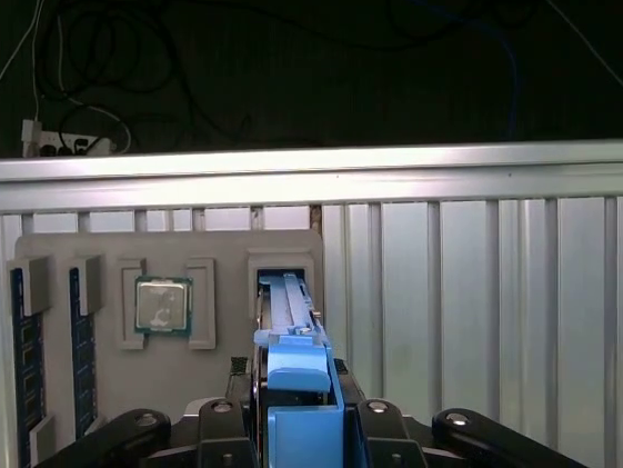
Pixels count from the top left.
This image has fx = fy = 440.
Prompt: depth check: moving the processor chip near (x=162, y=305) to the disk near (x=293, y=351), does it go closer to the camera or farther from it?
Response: closer

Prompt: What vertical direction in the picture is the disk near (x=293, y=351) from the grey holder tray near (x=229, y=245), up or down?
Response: down

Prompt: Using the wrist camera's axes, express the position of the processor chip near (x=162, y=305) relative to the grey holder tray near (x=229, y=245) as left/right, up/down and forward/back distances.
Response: left by 1.7 in / down by 1.5 in / back by 0.4 in

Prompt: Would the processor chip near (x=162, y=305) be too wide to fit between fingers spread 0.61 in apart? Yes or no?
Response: yes

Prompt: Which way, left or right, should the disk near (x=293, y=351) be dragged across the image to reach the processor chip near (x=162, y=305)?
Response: left

